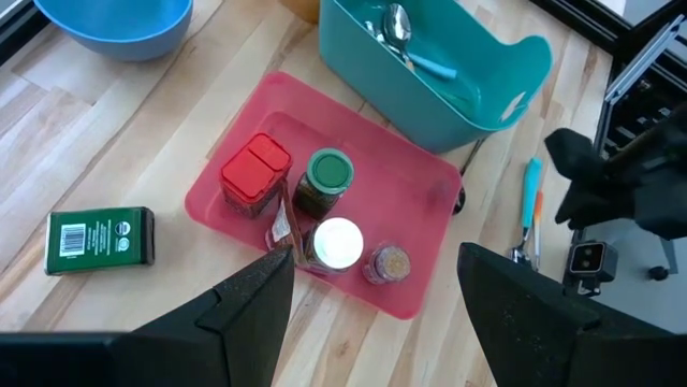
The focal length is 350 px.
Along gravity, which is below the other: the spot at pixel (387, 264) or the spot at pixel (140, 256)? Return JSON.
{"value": "spot at pixel (140, 256)"}
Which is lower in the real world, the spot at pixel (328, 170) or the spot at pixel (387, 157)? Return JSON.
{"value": "spot at pixel (387, 157)"}
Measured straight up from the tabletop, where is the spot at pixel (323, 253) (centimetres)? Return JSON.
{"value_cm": 10.9}
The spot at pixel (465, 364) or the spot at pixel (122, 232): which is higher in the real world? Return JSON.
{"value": "spot at pixel (122, 232)"}
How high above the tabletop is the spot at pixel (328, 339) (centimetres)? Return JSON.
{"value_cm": 0.0}
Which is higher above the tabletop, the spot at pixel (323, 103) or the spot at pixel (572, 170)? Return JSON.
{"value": "spot at pixel (572, 170)"}
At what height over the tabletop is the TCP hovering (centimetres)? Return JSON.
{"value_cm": 29.9}
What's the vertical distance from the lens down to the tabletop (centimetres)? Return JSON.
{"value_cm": 40.3}
